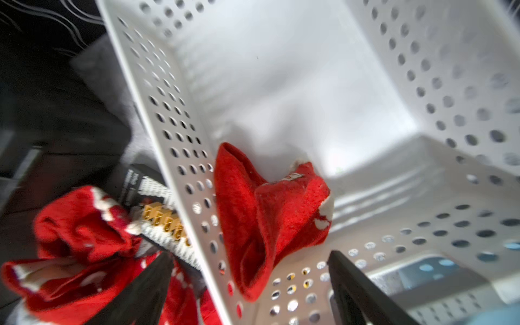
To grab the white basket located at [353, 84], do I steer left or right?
right
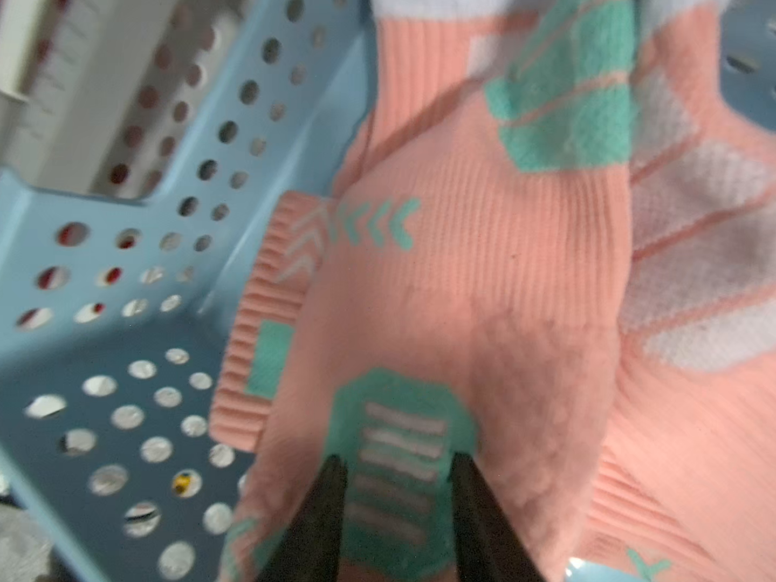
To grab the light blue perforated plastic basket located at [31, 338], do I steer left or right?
left
